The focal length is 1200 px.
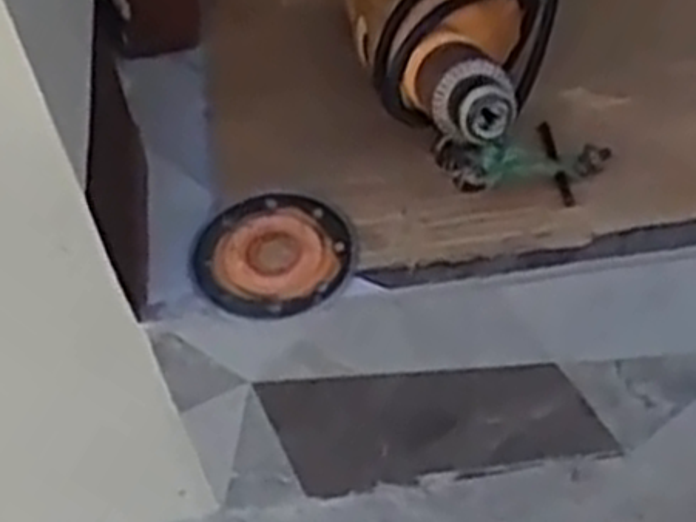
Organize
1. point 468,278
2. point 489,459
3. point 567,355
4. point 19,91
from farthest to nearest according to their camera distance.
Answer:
point 489,459, point 567,355, point 468,278, point 19,91

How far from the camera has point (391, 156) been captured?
2.241ft

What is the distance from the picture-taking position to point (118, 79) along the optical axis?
2.347ft

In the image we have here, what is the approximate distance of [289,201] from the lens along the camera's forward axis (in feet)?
2.16

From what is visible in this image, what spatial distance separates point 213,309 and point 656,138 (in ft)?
0.86

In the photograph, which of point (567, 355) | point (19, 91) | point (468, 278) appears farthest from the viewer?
point (567, 355)

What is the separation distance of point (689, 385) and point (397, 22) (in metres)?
0.29

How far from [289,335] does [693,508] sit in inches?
11.80

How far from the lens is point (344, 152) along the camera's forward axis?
699 millimetres

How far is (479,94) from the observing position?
0.56m

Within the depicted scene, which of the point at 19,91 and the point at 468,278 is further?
the point at 468,278

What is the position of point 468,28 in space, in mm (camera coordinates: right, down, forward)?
(62, -119, 624)

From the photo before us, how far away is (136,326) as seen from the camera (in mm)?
626

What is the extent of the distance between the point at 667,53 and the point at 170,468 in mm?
384

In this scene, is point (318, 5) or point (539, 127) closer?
point (539, 127)

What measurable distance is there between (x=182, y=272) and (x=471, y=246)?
152mm

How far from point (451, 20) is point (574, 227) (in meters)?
0.12

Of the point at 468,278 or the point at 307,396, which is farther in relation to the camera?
the point at 307,396

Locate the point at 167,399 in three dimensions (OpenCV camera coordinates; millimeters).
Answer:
(-99, 77, 673)

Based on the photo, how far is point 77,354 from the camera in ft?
2.13

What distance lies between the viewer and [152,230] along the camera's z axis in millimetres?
676

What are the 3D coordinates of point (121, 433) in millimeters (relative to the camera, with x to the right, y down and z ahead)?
(-129, 99, 697)

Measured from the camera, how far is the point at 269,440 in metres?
0.72
